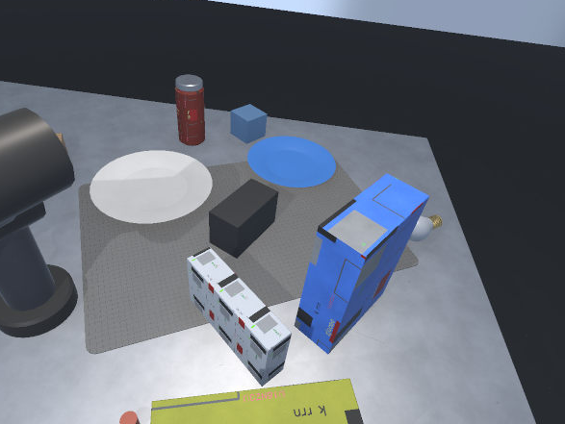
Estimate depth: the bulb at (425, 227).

0.726 m

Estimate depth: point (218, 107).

2.670 m

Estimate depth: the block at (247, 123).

0.915 m

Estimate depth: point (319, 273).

0.487 m

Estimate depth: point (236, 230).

0.630 m

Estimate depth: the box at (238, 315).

0.479 m

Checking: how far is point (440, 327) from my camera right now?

0.619 m

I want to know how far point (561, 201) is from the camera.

2.275 m

